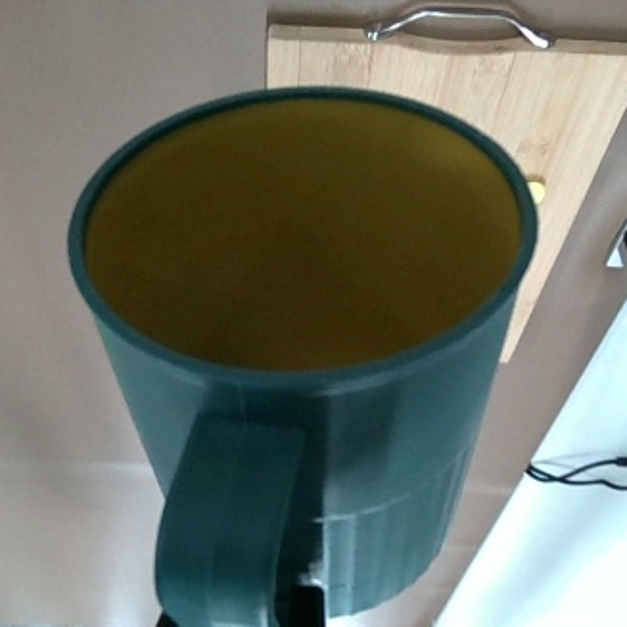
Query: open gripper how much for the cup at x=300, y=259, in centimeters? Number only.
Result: 7.3
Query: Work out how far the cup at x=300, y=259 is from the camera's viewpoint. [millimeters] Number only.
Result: 197
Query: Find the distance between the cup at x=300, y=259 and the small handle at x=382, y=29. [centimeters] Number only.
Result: 32.1
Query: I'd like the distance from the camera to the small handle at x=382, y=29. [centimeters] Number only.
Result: 45.6
